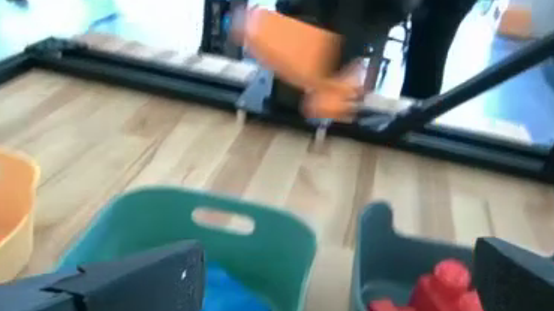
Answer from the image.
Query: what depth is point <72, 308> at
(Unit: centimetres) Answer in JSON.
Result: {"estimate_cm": 5.9}
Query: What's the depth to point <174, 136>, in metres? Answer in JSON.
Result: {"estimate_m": 0.591}
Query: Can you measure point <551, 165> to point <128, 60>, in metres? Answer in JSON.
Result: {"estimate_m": 0.607}
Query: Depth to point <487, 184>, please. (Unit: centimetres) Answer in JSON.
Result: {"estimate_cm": 59.8}
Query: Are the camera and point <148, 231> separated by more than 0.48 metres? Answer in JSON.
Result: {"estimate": false}
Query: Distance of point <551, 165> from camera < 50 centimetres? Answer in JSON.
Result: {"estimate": false}
